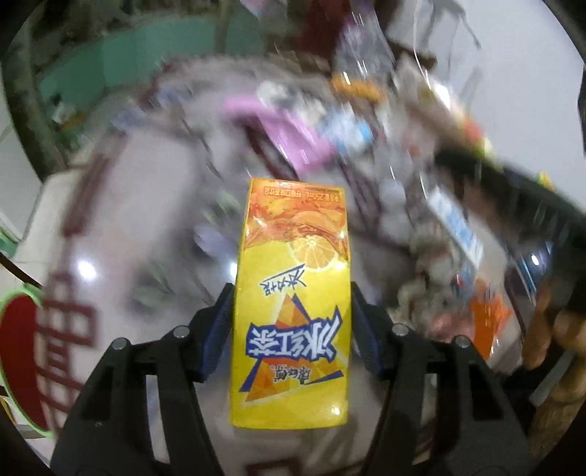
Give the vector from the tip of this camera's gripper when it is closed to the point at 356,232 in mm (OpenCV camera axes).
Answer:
(69, -32, 104)

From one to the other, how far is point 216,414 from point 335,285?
13.2 centimetres

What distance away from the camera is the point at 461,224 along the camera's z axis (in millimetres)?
235

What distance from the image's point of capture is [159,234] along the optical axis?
0.598ft

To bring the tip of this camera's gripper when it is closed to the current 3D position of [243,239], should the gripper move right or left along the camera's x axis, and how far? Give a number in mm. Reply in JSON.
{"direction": "left", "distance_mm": 24}

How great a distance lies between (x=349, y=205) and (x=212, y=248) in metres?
0.157

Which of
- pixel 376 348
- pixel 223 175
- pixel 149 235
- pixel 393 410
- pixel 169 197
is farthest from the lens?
pixel 223 175

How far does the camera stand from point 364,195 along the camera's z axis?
0.887ft

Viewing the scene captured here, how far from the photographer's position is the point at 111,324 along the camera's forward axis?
0.128 m

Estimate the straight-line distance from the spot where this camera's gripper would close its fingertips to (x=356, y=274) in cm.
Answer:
10.0

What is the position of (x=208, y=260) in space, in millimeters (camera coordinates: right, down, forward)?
(-71, 26, 182)

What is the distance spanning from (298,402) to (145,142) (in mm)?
323

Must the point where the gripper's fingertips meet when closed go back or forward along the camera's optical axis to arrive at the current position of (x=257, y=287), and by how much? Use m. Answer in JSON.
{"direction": "back", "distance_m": 0.029}

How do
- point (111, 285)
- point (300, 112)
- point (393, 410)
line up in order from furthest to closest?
point (300, 112)
point (111, 285)
point (393, 410)

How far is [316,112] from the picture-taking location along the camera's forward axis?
0.291m

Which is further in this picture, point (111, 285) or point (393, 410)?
point (111, 285)

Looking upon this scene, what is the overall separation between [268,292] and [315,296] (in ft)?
0.073

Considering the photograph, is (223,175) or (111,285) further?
(223,175)

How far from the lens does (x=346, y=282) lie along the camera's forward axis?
0.353 ft

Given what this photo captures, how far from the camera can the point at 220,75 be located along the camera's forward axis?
396mm

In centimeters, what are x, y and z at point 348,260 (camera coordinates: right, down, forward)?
(2.9, 1.5, 11.3)

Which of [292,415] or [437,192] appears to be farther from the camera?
[437,192]

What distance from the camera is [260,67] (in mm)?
467

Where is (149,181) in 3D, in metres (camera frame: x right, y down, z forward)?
(-0.158, -0.055, 0.210)

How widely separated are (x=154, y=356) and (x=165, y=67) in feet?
2.076

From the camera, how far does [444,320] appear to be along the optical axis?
0.132 m

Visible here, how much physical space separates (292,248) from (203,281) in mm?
100
